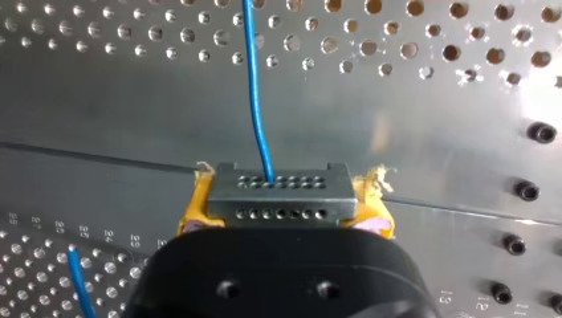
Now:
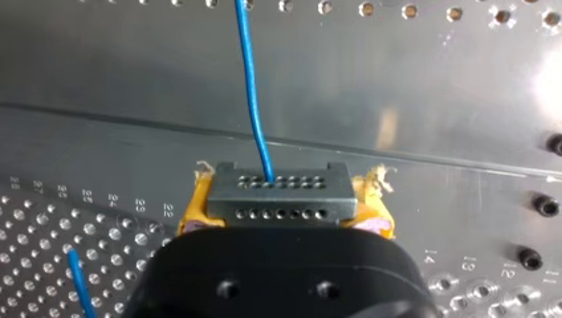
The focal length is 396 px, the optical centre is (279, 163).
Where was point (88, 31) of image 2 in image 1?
[87, 78]
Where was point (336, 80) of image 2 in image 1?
[320, 128]
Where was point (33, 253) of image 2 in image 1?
[30, 286]
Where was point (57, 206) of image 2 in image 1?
[54, 240]
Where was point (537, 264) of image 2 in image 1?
[508, 298]
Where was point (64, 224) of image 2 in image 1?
[61, 258]
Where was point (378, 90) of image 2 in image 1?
[359, 138]
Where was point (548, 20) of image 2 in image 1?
[511, 79]
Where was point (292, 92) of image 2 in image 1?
[280, 137]
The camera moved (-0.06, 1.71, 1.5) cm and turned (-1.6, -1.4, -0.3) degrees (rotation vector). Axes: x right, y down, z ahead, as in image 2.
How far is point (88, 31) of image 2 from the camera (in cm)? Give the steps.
Same point in image 1: (87, 78)
Lens distortion: small
Corrected for the turn = (87, 78) rotated by (1.6, 1.4, 0.3) degrees = (98, 66)
Shift in y = 66 - 31 = 35 px
Pixels from centre = 66 - 163 = -97 px
Depth = (focal length * move down - pixels from centre * move ahead) / shift = (396 * 1.71 - (-97) * 1.5) / 35 = (677.16 - (-145.5)) / 35 = 822.66 / 35 = 23.5 cm
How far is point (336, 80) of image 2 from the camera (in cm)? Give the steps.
Same point in image 1: (320, 128)
Lens distortion: small
Corrected for the turn = (320, 128) rotated by (1.6, 1.4, 0.3) degrees = (330, 117)
Shift in y = 117 - 80 = 37 px
Pixels from centre = 117 - 163 = -46 px
Depth = (focal length * move down - pixels from centre * move ahead) / shift = (396 * 1.71 - (-46) * 1.5) / 37 = (677.16 - (-69)) / 37 = 746.16 / 37 = 20.2 cm
